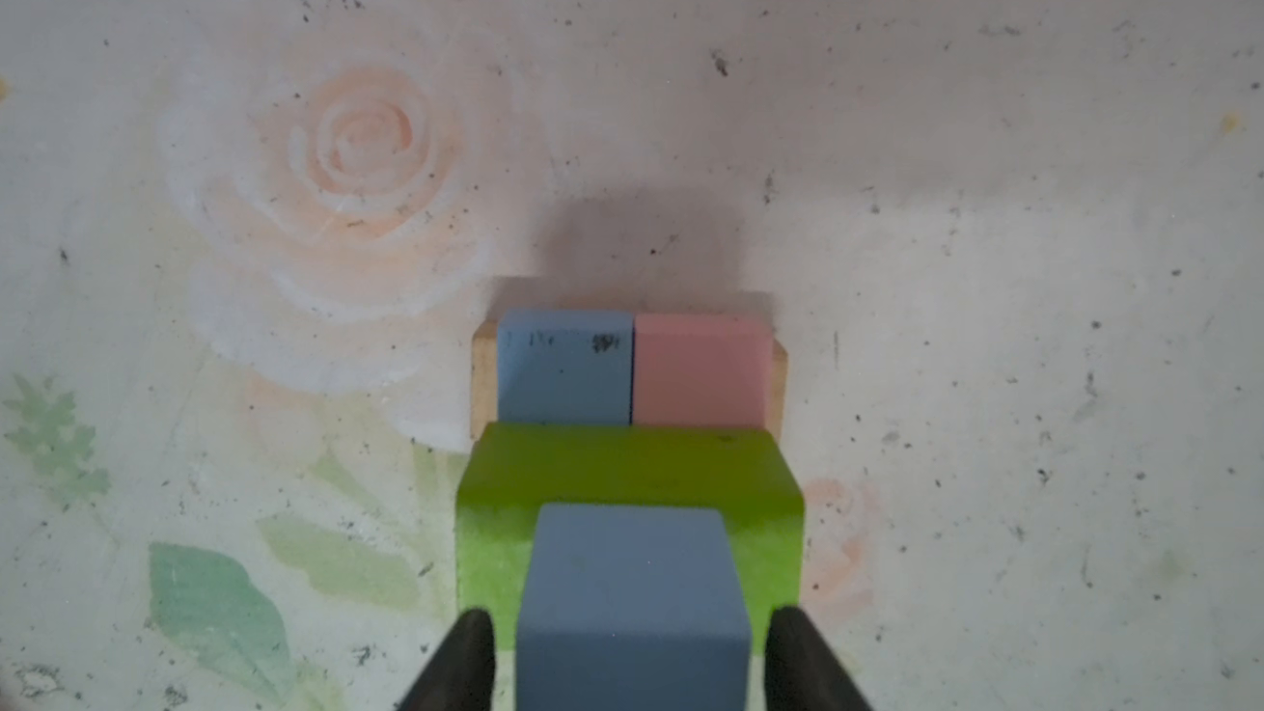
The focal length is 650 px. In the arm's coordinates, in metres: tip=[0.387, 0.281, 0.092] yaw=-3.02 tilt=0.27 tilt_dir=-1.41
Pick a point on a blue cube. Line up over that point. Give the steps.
Blue cube: at (630, 673)
Where the gripper would land: (622, 647)
Gap right in the picture ~ 0.001 m
Gap up in the picture ~ 0.006 m (measured in the arm's xy plane; from this camera angle, the point appears below the landing spot)
Picture right, in the arm's axes = (cos(yaw), sin(yaw)) = (cos(-3.02), sin(-3.02)) = (-0.993, -0.121)
Picture up, in the arm's axes = (-sin(yaw), cos(yaw)) = (0.121, -0.993)
Move = gap right * picture right + gap up * picture up = 0.001 * (-0.993, -0.121) + 0.006 * (0.121, -0.993) = (0.000, -0.006) m
Target = tip + move = (0.387, 0.281) + (0.000, -0.006) = (0.387, 0.275) m
Length of the move = sqrt(0.000**2 + (-0.006)**2) = 0.006 m
Lined up before moving (within 0.02 m)? 0.006 < 0.02, so yes
